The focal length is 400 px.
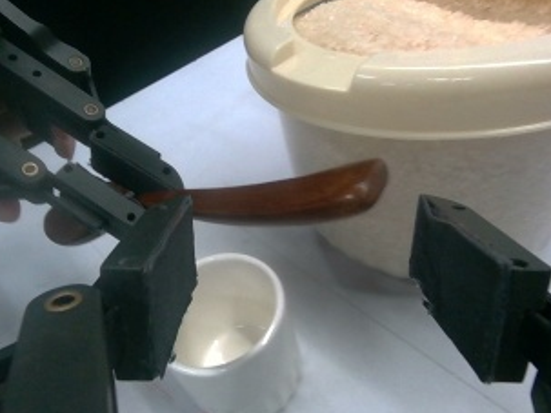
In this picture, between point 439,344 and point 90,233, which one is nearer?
point 90,233

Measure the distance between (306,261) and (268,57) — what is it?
149 millimetres

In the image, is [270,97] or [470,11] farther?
[470,11]

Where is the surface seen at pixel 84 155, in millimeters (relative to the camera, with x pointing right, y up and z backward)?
(-198, 53, -404)

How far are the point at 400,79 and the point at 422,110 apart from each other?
0.013 m

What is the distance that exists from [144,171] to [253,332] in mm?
125

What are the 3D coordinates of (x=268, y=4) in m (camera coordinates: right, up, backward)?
(-0.004, 0.112, -0.218)

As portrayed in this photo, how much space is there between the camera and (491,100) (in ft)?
0.428

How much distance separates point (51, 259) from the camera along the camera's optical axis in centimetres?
32.7

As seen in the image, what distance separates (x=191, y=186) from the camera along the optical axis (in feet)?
1.189

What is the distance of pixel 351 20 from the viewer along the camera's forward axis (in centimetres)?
18.7

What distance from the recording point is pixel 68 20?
890 millimetres

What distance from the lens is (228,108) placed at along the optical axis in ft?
1.489

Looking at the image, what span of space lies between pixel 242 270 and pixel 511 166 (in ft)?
0.421

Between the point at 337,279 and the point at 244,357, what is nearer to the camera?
the point at 244,357

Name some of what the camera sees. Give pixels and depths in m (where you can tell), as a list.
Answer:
- small white cup (235, 330): 0.234 m
- tub (466, 100): 0.131 m
- spoon handle (284, 197)

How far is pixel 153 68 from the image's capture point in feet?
3.344

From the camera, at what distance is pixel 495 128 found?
135mm
